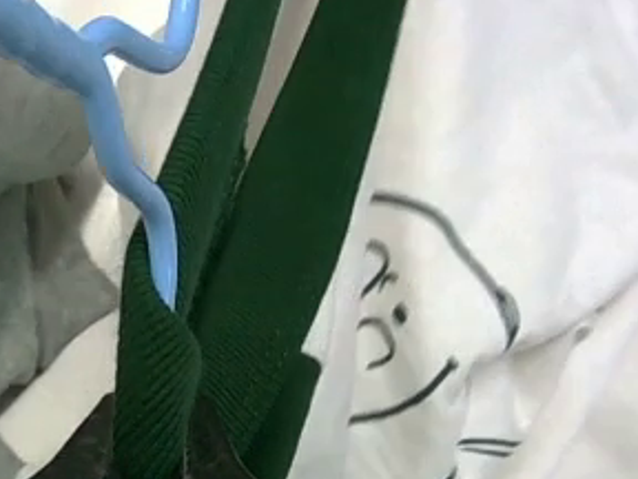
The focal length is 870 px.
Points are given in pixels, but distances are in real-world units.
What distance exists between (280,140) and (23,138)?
7.7 cm

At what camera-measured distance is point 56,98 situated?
23.7 centimetres

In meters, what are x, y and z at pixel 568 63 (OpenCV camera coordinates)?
(0.072, -0.051, 0.273)

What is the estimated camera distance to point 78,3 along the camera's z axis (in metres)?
0.318

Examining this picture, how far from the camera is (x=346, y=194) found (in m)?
0.203

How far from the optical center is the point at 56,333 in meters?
0.281

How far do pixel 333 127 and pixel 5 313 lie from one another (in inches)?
5.22

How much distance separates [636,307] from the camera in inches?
11.08

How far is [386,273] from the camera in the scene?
235mm

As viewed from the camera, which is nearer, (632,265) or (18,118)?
(18,118)

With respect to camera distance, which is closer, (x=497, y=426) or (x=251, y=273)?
(x=251, y=273)

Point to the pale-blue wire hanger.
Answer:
(1, 1)

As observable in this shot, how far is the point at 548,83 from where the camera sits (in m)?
0.268

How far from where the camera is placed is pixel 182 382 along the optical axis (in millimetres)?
122

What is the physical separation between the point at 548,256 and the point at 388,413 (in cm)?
6.8

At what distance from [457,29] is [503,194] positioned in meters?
0.048

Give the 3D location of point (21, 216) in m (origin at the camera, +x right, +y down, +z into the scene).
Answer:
(-0.097, -0.008, 0.274)

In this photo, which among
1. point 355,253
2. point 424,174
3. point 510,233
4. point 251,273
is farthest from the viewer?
point 510,233
